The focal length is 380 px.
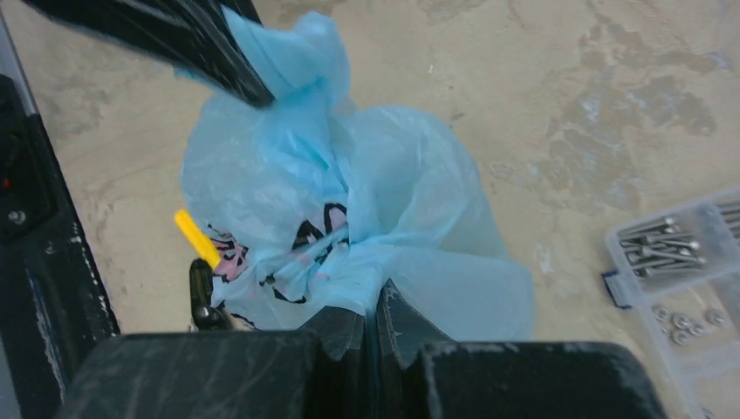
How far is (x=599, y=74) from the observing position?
31.4 cm

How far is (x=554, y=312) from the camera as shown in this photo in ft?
0.936

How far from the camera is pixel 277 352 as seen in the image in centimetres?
3.3

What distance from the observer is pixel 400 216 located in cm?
17.4

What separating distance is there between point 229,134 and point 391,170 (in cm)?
7.3

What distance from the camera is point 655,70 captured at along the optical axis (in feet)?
1.003

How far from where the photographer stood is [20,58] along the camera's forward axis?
45.0cm

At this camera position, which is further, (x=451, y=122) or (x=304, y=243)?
(x=451, y=122)

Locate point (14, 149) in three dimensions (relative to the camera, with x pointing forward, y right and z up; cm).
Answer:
(40.1, -38.8, 7.0)

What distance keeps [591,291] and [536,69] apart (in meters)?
0.190

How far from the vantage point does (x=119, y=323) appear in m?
0.355

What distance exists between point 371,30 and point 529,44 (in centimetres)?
14.6

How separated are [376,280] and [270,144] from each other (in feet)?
0.249

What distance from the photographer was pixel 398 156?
174 millimetres

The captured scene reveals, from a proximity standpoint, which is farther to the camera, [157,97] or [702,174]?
[157,97]

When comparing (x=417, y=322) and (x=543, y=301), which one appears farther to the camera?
(x=543, y=301)

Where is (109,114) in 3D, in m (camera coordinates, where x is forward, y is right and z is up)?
(0.407, -0.290, 0.108)
